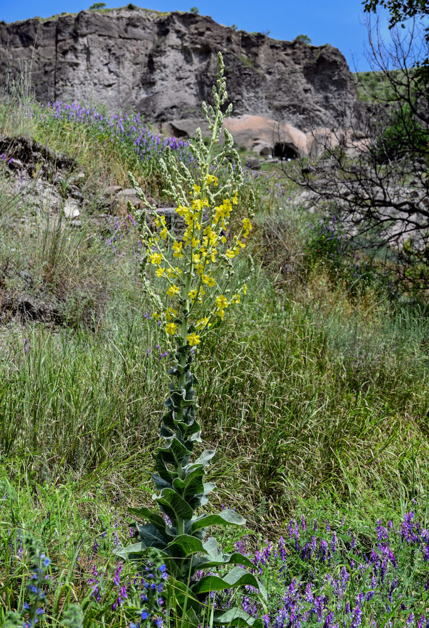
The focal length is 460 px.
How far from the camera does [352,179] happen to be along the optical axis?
263 inches

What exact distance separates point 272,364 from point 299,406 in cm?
40

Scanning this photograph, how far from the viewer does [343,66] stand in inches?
715

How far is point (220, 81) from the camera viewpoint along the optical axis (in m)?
1.95

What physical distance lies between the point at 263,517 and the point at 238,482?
0.76 ft

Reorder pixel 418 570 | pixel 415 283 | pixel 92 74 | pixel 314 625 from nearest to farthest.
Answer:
pixel 314 625, pixel 418 570, pixel 415 283, pixel 92 74

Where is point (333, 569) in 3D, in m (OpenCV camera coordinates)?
(0.53, 1.15, 2.07)

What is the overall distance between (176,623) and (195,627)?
0.15m

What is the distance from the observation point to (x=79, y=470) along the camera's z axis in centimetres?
254

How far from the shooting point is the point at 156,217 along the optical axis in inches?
79.7

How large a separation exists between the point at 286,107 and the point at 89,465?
58.2 ft

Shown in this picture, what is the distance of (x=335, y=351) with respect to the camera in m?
3.81

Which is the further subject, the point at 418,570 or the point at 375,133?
the point at 375,133

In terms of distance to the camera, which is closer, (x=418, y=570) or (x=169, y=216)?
(x=418, y=570)

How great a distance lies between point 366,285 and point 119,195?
3.64 metres

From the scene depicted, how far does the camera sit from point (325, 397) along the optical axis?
325cm

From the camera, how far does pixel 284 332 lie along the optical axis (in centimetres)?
368

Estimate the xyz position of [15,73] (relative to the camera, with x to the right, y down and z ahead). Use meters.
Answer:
(-6.77, -8.19, 15.65)

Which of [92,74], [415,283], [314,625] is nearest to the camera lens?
[314,625]

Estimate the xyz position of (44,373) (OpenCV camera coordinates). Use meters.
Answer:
(-1.03, 0.36, 2.79)

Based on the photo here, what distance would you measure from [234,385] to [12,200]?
11.5 feet

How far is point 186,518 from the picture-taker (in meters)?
1.64

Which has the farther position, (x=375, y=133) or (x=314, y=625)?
(x=375, y=133)
